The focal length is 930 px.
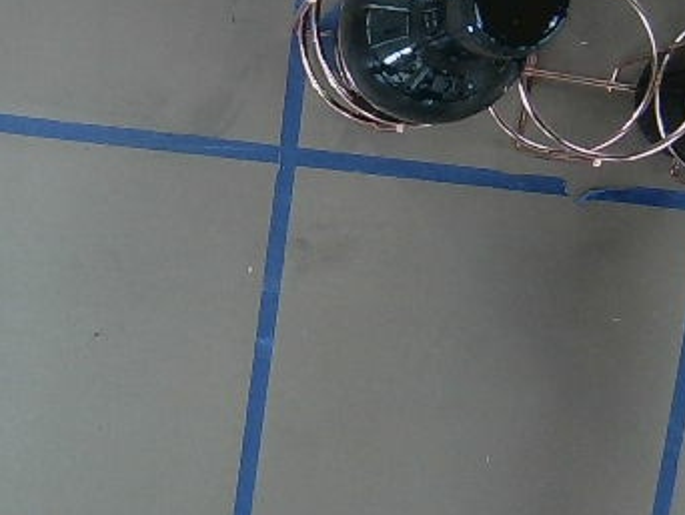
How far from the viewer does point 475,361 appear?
20.74 inches

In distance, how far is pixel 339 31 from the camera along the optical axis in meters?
0.35

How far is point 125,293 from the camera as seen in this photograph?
1.637ft

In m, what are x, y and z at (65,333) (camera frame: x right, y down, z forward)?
(-0.152, 0.042, 0.498)

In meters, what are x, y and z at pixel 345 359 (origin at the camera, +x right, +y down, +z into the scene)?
(0.001, 0.057, 0.518)

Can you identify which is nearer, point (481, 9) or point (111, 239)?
point (481, 9)

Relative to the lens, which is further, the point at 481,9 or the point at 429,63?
the point at 429,63

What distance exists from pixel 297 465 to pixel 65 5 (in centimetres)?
28.2

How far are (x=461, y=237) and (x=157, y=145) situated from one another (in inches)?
6.83

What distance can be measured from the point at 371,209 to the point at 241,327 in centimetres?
9.7

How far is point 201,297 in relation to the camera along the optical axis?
504 millimetres

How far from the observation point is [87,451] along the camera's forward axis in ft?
1.67

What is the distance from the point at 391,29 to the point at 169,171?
0.20m

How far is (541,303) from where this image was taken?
526 millimetres

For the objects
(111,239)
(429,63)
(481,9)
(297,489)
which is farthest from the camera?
(297,489)

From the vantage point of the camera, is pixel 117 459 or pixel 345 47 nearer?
pixel 345 47

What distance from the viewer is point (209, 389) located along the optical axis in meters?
0.51

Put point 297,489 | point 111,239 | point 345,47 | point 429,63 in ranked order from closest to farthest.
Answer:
point 429,63 < point 345,47 < point 111,239 < point 297,489

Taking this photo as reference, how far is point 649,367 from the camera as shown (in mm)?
538

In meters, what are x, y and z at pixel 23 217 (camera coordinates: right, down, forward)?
(-0.172, -0.021, 0.486)

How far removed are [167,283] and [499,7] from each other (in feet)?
0.98

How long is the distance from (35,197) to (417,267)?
0.21m

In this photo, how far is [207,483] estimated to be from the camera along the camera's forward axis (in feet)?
1.71
